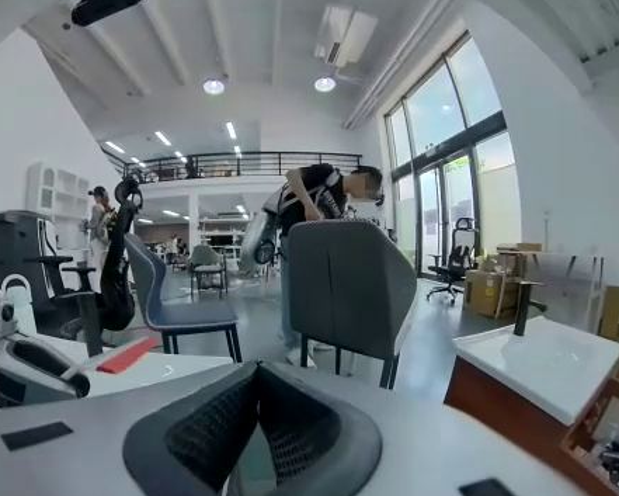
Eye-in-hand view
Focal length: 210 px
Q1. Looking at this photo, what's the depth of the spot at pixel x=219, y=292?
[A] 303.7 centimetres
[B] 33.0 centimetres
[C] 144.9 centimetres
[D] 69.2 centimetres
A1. A

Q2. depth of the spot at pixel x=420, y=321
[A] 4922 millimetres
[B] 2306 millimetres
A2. B

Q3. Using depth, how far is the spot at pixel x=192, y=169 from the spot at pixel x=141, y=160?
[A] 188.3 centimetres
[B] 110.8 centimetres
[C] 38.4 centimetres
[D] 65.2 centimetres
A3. A

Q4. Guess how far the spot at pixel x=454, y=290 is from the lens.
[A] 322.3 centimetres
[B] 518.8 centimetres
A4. A

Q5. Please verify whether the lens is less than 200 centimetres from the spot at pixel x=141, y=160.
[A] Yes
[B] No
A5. B

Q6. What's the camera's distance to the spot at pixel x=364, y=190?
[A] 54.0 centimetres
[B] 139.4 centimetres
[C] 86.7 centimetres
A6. B

